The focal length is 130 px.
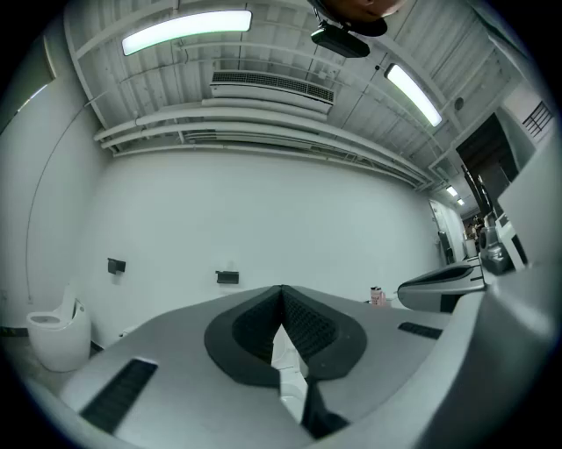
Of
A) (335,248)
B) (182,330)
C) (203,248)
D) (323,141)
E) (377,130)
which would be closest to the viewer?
(182,330)

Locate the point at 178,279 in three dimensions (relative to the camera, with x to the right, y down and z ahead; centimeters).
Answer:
(-84.3, 47.5, 89.6)

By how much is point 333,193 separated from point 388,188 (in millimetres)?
1418

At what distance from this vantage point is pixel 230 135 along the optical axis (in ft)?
4.667

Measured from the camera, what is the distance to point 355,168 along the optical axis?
1.982m

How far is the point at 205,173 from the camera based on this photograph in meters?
1.347

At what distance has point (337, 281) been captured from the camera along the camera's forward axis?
1.162m

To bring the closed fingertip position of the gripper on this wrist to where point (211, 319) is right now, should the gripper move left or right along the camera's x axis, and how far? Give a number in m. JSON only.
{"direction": "left", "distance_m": 0.044}

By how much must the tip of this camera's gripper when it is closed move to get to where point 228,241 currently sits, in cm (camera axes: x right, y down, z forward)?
(-45.8, 11.5, 100.5)

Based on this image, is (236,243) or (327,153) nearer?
(236,243)

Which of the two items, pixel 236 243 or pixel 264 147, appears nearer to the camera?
pixel 236 243

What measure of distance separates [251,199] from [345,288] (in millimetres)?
1301

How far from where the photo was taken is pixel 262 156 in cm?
161.5

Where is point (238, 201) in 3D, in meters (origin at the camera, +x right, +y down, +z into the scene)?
(-0.418, -0.215, 1.290)

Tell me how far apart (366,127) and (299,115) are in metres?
1.283

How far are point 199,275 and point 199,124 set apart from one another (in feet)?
5.145

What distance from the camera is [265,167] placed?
154.7 cm

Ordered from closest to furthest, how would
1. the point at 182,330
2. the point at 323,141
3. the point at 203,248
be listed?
the point at 182,330
the point at 203,248
the point at 323,141

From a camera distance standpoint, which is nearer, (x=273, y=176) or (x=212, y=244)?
(x=212, y=244)

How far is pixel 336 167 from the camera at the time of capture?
6.076 feet

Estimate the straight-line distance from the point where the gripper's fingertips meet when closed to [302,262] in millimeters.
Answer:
1126

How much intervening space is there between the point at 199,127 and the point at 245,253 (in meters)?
1.474

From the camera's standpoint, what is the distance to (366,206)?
65.62 inches

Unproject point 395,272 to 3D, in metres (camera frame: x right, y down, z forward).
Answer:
(1.506, 0.651, 1.341)

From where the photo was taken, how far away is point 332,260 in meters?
1.243

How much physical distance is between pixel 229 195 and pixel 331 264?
1.233 m

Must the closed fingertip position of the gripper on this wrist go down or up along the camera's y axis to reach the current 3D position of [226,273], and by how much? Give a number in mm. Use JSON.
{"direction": "down", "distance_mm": 331}
